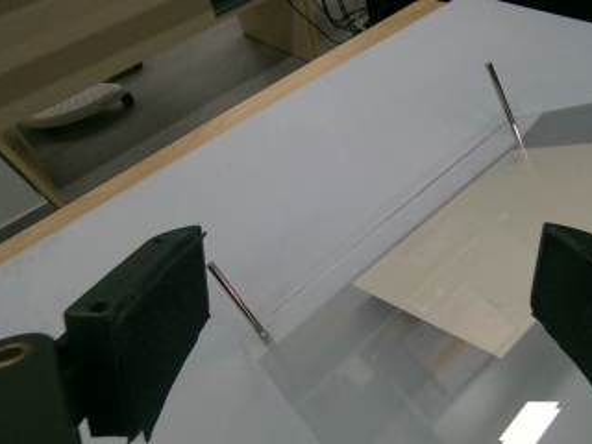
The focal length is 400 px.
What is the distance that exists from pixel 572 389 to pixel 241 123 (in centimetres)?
40.6

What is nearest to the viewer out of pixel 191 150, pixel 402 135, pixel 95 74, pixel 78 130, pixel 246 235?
pixel 246 235

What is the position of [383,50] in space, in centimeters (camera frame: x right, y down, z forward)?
(11.8, -22.8, 52.5)

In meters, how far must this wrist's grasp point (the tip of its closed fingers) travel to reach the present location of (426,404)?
0.177

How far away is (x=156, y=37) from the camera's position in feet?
4.511

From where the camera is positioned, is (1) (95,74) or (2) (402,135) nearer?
(2) (402,135)

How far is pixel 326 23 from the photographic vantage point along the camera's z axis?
6.195 ft

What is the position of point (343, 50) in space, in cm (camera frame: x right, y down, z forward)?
(7.0, -25.1, 58.5)

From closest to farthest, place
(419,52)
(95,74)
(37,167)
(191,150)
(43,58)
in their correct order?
(191,150)
(419,52)
(43,58)
(95,74)
(37,167)

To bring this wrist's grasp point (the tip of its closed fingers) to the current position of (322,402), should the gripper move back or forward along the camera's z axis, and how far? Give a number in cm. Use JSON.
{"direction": "forward", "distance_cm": 14.4}

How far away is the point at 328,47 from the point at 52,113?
3.867 ft

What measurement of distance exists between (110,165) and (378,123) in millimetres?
1401

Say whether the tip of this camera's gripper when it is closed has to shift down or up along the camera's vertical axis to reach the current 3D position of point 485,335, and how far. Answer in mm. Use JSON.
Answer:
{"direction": "down", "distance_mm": 46}

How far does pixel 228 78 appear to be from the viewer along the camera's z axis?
183.3cm

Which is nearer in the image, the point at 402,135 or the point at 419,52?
the point at 402,135

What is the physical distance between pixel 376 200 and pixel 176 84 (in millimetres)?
1764

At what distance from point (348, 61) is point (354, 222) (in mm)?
278

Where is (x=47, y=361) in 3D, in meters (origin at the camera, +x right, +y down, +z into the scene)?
(-0.036, 0.020, 0.061)

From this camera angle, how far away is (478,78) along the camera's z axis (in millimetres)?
442

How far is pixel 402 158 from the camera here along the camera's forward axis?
38.6cm

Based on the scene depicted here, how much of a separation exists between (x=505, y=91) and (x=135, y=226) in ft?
1.346

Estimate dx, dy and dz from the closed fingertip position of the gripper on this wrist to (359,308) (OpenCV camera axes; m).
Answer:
(0.029, 0.056, 0.182)

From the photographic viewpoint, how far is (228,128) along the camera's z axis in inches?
20.10

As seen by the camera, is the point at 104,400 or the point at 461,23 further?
the point at 461,23

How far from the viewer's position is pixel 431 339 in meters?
0.266

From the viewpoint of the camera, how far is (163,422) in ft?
0.897

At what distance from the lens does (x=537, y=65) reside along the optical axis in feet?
1.429
